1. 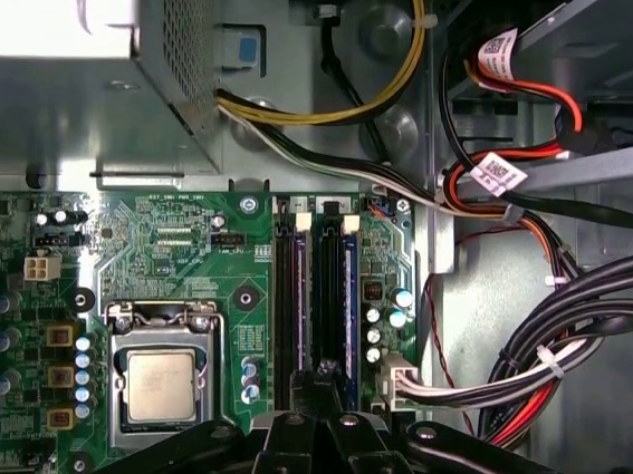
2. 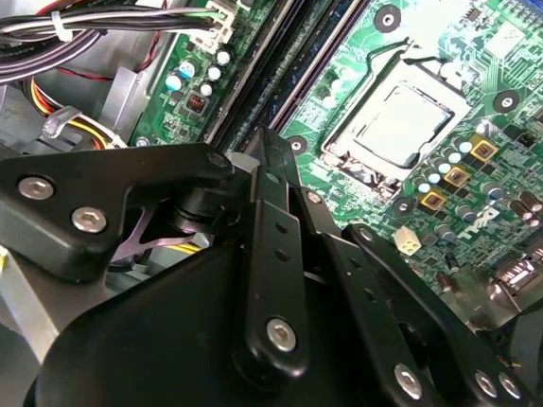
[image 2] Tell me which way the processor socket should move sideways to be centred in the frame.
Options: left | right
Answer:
left
